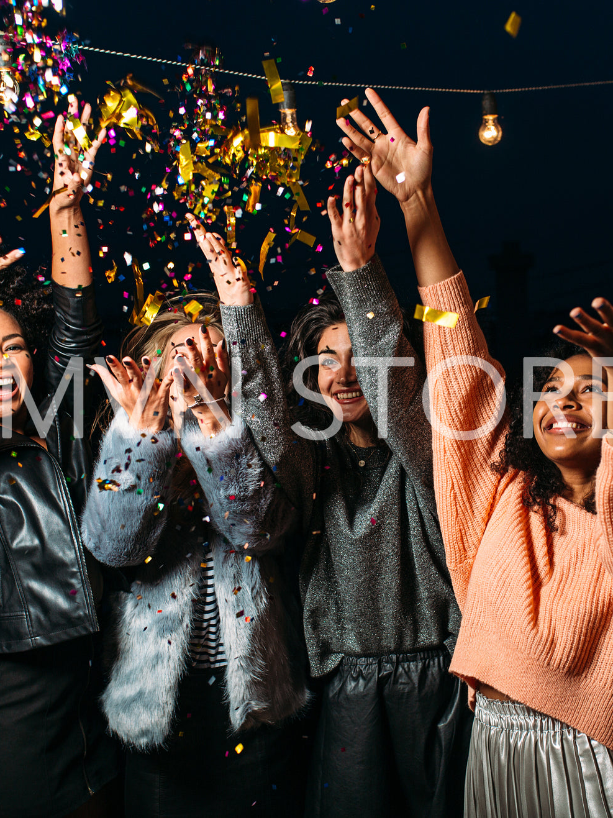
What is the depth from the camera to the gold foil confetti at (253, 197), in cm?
147.2
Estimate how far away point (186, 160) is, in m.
1.463
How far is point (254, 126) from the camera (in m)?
1.317
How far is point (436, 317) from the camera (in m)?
1.157
